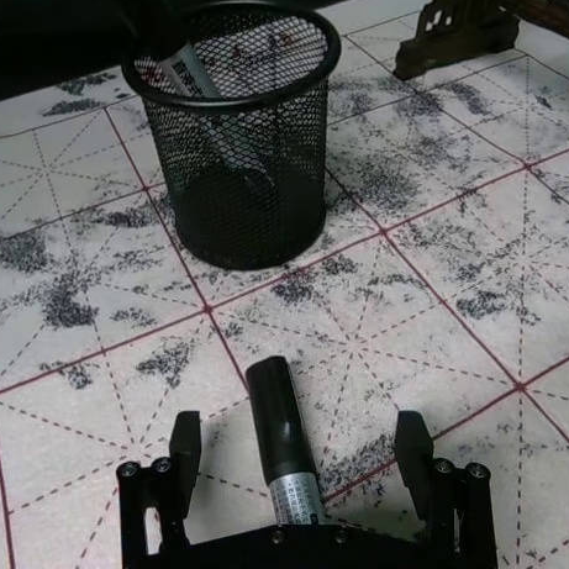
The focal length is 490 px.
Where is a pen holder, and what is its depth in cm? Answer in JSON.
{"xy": [242, 154], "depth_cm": 19.8}
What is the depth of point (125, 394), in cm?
21.0
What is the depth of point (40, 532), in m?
0.176
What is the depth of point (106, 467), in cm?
19.1
